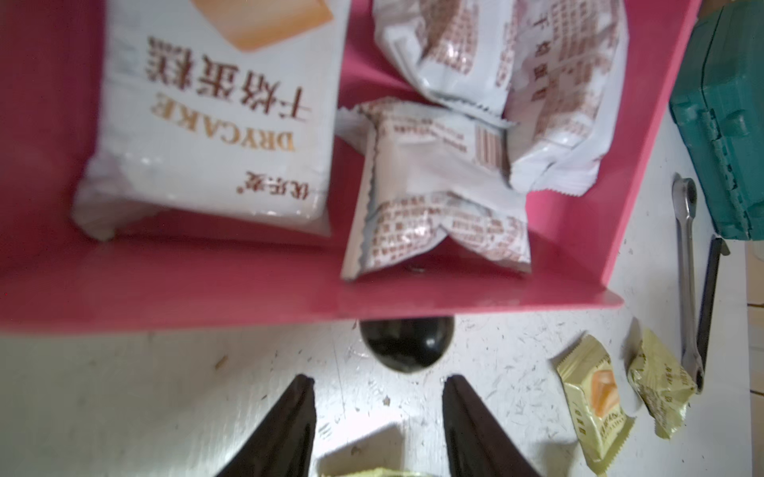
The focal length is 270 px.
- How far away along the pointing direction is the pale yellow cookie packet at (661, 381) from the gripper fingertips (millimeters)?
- 85 mm
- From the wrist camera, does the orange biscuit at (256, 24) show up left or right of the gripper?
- Left
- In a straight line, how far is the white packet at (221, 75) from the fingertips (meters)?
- 0.097 m
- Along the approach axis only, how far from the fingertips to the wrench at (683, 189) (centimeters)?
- 23.4 cm
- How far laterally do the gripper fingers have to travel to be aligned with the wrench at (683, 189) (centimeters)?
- Right 34.8 cm
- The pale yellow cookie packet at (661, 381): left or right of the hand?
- Right
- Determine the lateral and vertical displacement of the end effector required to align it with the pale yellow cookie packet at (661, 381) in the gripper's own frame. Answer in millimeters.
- Right 236 mm / down 114 mm
